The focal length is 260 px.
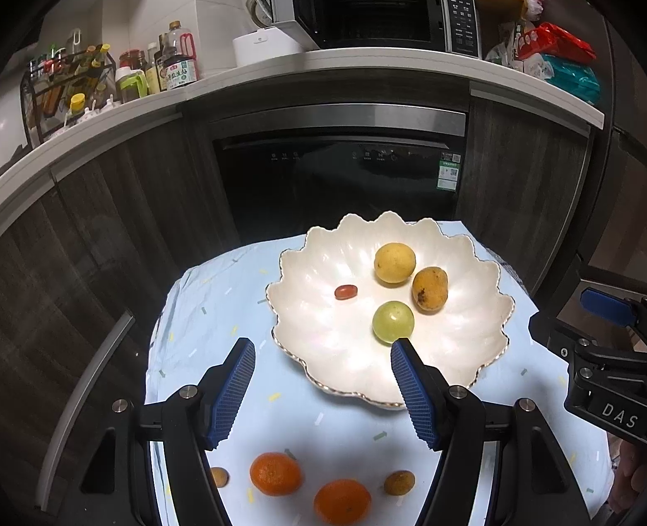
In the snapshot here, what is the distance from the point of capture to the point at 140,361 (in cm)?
44.6

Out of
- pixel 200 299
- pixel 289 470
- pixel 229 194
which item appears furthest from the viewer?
pixel 229 194

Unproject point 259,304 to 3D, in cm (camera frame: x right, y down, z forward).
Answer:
(-8.9, 5.7, 34.4)

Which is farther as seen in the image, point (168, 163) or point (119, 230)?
point (168, 163)

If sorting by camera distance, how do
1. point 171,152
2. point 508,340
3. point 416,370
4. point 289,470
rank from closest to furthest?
point 416,370 < point 289,470 < point 508,340 < point 171,152

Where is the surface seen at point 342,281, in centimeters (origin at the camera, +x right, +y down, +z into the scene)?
(2.7, 2.6, 35.4)

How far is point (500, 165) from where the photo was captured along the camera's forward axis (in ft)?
1.33

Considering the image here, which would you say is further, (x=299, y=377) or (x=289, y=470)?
(x=299, y=377)

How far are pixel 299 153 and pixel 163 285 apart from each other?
0.44m

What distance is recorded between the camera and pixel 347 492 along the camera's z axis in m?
0.14

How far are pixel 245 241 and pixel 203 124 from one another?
372 mm

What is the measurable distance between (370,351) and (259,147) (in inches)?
19.62

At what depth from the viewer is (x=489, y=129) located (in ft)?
1.21

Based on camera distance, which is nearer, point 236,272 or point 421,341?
point 421,341

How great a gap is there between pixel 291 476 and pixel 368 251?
0.30m

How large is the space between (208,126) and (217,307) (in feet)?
1.53

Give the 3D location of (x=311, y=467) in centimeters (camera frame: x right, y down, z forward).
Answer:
(-1.1, 19.0, 18.1)

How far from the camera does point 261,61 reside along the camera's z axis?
0.38 metres

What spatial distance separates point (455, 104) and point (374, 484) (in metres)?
0.58

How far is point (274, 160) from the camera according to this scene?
55.4cm

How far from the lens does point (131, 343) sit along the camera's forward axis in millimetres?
424

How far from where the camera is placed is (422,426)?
0.07 metres

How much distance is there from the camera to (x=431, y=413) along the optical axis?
0.212ft
